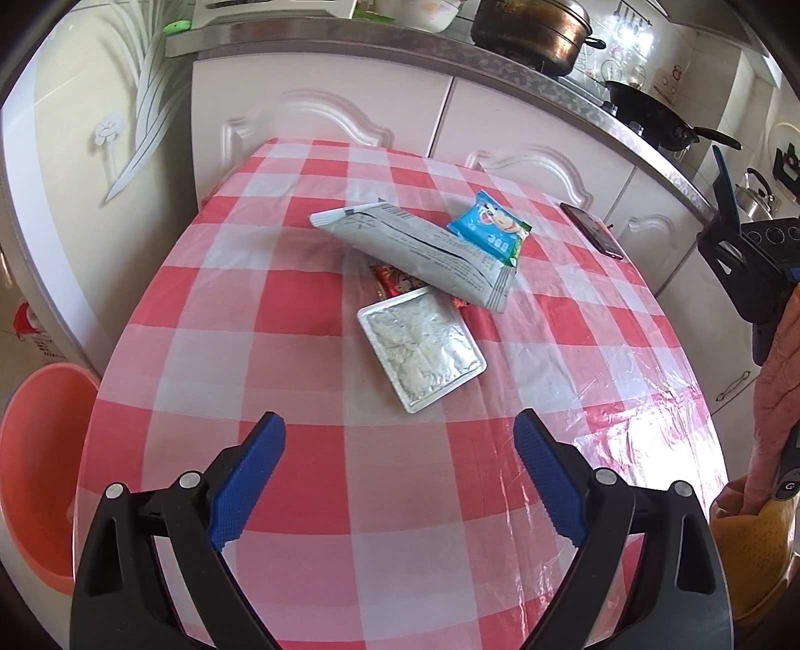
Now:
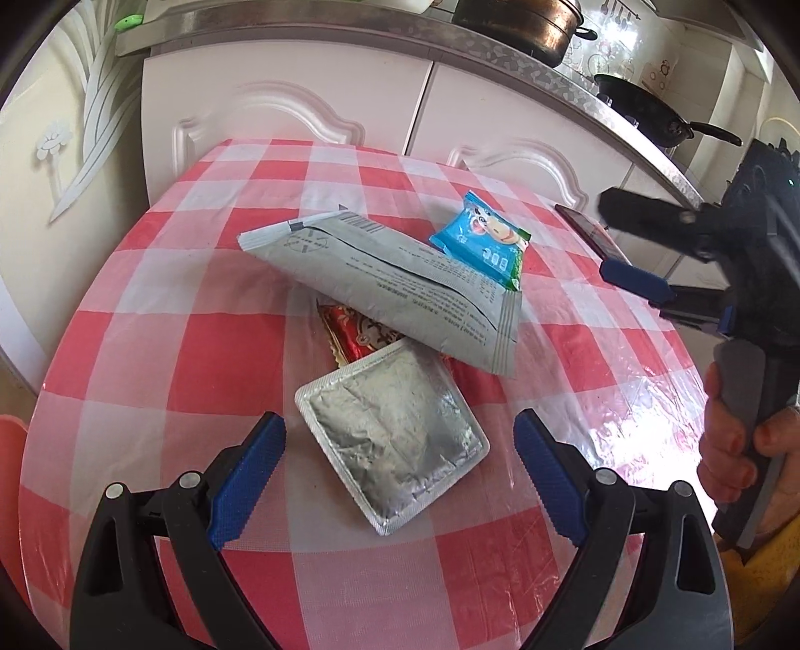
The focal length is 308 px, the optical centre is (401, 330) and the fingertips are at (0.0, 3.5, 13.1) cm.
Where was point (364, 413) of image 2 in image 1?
[401, 328]
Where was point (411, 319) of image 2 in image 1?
[432, 273]
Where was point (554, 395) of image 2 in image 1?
[539, 343]
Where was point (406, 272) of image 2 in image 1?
[429, 245]
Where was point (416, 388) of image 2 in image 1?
[435, 317]
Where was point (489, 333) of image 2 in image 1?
[486, 287]
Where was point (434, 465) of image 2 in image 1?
[447, 369]
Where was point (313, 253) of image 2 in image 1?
[366, 230]
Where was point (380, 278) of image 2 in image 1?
[412, 247]
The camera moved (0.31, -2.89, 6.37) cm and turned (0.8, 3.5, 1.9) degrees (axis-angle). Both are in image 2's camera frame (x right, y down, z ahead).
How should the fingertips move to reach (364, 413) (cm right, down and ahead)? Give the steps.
Same point in image 1: (401, 328)
Lens distortion: small
Without the rotation = (401, 328) rotated by (-0.8, -3.5, -1.9) degrees = (382, 333)
Shift in y = 333 − 413 = -80 px
Pixels from centre = 333 − 330 = 3 px
Depth = (focal length × move down − pixels from centre × move ahead) ÷ shift = (308 × (-2.89) − 3 × 6.37) ÷ (-80) = (-890.12 − 19.11) ÷ (-80) = -909.23 ÷ (-80) = 11.4 cm
Right of the camera = (x − centre x) × depth ÷ focal length = (364 − 401) × 11.4 ÷ 308 = -1.4 cm
Down from the camera = (y − centre y) × depth ÷ focal length = (413 − 330) × 11.4 ÷ 308 = 3.1 cm
Offset = (right, down, depth) − fingertips = (-1.4, 3.1, 11.4) − (0.0, 3.5, 13.1) = (-1.4, -0.4, -1.7) cm
Would closing now pinch that exact spot? yes
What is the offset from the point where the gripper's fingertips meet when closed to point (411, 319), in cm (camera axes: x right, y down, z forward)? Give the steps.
Same point in image 1: (432, 273)
Lens distortion: small
Without the rotation = (432, 273) rotated by (-0.8, -3.5, -1.9) degrees = (411, 277)
Shift in y = 277 − 319 = -42 px
Pixels from centre = 277 − 330 = -53 px
Depth = (focal length × move down − pixels from centre × move ahead) ÷ shift = (308 × (-2.89) − (-53) × 6.37) ÷ (-42) = (-890.12 − (-337.61)) ÷ (-42) = -552.51 ÷ (-42) = 13.2 cm
Right of the camera = (x − centre x) × depth ÷ focal length = (411 − 401) × 13.2 ÷ 308 = 0.4 cm
Down from the camera = (y − centre y) × depth ÷ focal length = (319 − 330) × 13.2 ÷ 308 = -0.5 cm
Offset = (right, down, depth) − fingertips = (0.4, -0.5, 13.2) − (0.0, 3.5, 13.1) = (0.4, -4.0, 0.1) cm
Would closing now pinch that exact spot? no
